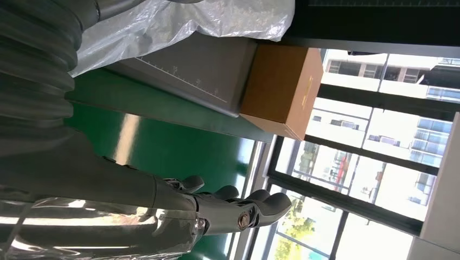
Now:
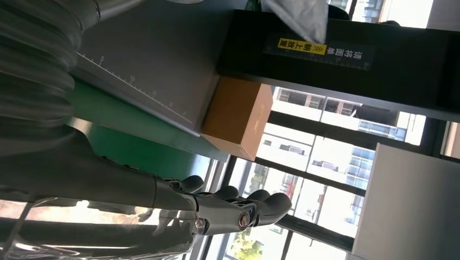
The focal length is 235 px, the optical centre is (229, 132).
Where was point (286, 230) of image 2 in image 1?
[340, 209]
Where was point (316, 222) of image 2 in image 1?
[374, 201]
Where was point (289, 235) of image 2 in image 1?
[344, 214]
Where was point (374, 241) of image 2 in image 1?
[449, 225]
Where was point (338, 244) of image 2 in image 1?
[403, 226]
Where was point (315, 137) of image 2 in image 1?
[372, 109]
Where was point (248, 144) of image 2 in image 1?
[295, 122]
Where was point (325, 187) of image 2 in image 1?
[384, 163]
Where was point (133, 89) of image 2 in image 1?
[149, 66]
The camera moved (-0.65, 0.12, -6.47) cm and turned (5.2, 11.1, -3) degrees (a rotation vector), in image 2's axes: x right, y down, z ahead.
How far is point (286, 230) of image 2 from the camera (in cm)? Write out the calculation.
In image 1: (340, 209)
Lens distortion: small
With the camera's turn undone = (340, 209) rotated by (-5.2, -11.1, 3) degrees = (287, 232)
Parallax in y = 232 − 230 = 2 px, too small to triangulate
Estimated depth ≈ 295.8 cm
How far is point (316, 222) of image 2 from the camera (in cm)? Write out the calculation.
In image 1: (374, 201)
Lens distortion: small
With the camera's turn undone = (374, 201) rotated by (-5.2, -11.1, 3) degrees = (317, 223)
Parallax in x = 317 − 316 = 1 px, too small to triangulate
Estimated depth ≈ 294.7 cm
